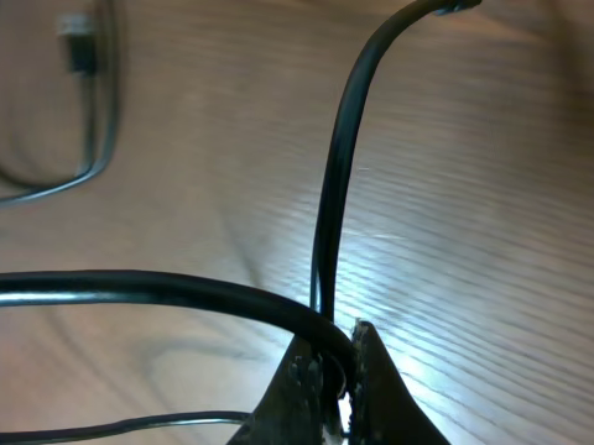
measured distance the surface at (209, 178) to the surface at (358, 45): 10.2 centimetres
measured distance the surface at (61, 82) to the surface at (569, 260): 29.9 centimetres
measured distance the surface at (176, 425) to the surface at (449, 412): 16.7 centimetres
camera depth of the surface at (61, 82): 26.4 centimetres
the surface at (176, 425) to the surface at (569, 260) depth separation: 10.4 centimetres
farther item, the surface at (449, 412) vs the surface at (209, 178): The surface at (209, 178)
